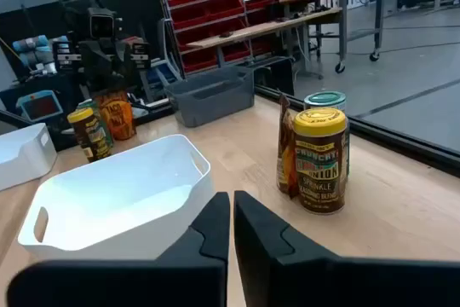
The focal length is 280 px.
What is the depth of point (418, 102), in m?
2.20
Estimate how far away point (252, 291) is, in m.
0.08
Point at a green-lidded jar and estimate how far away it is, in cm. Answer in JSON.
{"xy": [324, 99], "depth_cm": 31.1}
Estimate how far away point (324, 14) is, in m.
3.10
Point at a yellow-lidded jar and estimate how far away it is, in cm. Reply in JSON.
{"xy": [319, 124], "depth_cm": 25.8}
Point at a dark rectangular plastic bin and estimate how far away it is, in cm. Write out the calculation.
Location: (191, 94)
Edges: (174, 109), (253, 80)
Span in the image = √((253 − 174)² + (109 − 80)²) = 84 px
Actual span ≈ 19.5 cm
Depth = focal length × actual span / span in the image = 280 × 19.5 / 84 = 65.0 cm
